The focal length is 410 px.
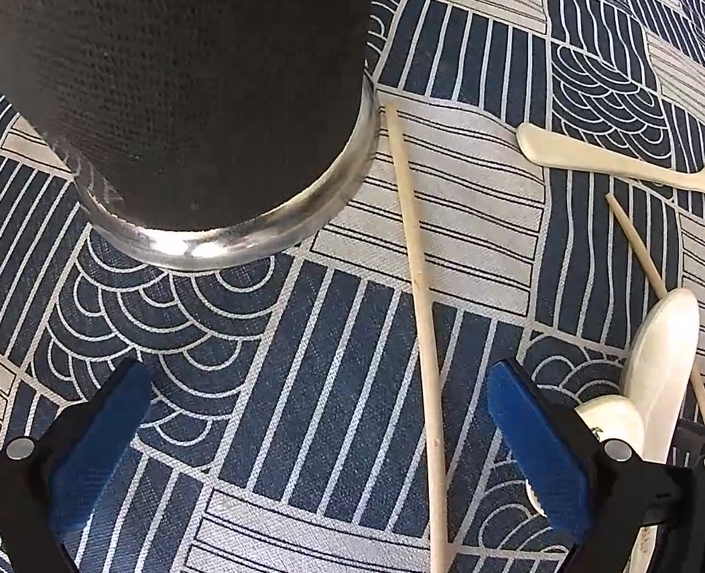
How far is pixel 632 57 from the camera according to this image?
171mm

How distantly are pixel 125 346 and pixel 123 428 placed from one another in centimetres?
3.3

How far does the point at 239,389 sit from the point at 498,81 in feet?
0.510

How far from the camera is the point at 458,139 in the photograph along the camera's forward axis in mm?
142

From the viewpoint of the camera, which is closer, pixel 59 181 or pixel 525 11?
pixel 59 181

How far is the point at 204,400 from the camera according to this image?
11.2 centimetres

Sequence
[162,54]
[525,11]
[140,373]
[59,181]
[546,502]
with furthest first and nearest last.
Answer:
[525,11] → [59,181] → [140,373] → [546,502] → [162,54]

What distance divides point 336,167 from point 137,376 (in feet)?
0.284

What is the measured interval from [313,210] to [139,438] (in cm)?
8.9

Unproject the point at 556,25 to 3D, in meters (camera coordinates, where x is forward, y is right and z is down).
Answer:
(0.171, 0.115, -0.136)

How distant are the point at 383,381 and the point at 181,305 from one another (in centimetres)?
6.5

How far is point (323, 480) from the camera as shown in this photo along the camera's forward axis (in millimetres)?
109

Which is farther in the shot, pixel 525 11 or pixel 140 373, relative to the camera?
pixel 525 11

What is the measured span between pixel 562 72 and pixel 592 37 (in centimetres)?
5.2

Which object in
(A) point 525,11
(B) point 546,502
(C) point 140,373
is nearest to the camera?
(B) point 546,502

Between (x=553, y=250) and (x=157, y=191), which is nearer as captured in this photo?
(x=157, y=191)

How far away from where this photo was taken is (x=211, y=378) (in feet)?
0.374

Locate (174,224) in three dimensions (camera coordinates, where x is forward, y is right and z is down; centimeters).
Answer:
(10.9, -5.1, -1.7)

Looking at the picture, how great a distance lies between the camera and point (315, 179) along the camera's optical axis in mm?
121

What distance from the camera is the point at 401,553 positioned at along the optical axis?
10.4 centimetres

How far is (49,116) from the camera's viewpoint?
0.062 metres

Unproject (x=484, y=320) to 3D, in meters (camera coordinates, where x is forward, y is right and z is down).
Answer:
(0.125, 0.042, 0.011)

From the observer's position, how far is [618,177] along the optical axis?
0.476 feet
